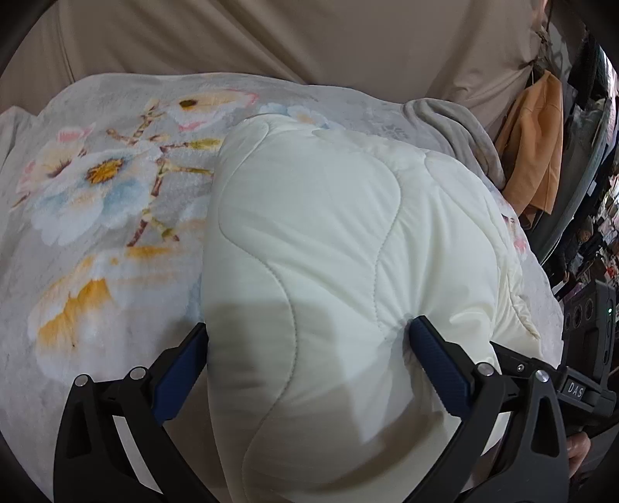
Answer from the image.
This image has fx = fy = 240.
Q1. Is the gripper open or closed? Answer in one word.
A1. Open

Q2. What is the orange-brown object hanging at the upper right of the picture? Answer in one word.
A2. Garment

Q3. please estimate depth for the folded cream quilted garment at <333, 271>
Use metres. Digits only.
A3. 0.106

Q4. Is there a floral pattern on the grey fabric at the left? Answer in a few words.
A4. Yes, it has flowers.

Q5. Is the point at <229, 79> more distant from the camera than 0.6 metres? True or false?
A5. false

